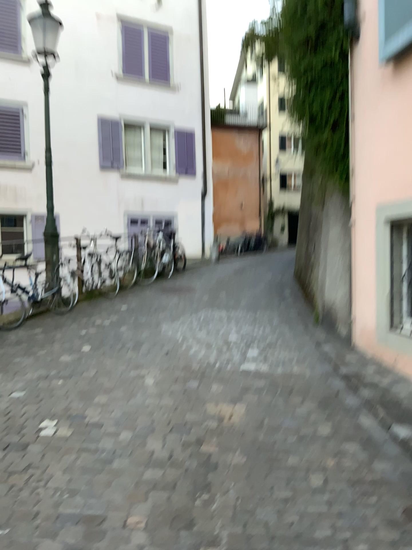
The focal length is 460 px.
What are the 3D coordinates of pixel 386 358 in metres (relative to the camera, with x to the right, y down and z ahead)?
(1.51, 0.75, 3.83)

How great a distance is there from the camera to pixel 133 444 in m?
2.65

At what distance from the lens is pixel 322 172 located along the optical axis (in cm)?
473

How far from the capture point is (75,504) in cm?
209

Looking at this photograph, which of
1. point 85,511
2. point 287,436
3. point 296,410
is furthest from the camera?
point 296,410

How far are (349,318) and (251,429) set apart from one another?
2039 mm

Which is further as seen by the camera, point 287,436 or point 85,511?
point 287,436

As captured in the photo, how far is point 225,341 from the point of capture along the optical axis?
4.79 metres

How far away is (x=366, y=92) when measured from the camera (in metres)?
4.00

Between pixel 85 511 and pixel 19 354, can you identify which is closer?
pixel 85 511

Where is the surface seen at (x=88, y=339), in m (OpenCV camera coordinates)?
(-1.25, 0.75, 4.88)

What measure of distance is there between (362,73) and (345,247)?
163cm

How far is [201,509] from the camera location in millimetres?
2092

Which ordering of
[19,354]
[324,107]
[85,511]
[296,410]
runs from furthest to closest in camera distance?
[324,107] > [19,354] > [296,410] > [85,511]

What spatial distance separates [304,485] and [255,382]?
4.64 ft

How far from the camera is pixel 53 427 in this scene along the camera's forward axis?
2840mm

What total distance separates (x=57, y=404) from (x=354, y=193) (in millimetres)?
3082

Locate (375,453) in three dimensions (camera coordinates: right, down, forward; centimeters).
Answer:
(97, 105, 262)

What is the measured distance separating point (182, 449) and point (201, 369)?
1375mm

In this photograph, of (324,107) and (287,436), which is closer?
(287,436)

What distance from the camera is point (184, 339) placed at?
488cm

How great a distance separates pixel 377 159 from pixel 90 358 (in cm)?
309

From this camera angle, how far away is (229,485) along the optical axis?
7.46 feet
